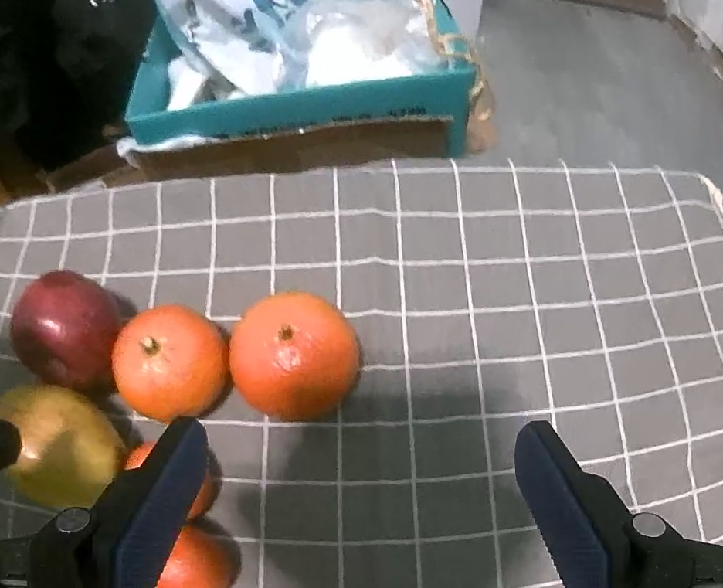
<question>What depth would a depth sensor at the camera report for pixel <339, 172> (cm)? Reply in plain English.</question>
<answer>Around 30.2cm.</answer>
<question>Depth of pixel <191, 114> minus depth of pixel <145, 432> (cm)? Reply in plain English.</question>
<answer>Pixel <191, 114> is 16.3cm farther back.</answer>
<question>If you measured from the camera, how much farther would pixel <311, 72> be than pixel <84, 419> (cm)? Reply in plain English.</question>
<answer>Roughly 24.0cm.</answer>
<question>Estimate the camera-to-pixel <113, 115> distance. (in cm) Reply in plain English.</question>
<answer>Close to 74.3cm.</answer>
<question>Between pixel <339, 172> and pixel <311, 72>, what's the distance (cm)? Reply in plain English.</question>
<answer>Somewhere around 20.5cm.</answer>
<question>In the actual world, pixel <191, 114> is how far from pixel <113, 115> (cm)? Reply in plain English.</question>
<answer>It comes to 46.7cm.</answer>
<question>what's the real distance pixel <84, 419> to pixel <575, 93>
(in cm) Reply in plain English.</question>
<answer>approx 115.9cm</answer>
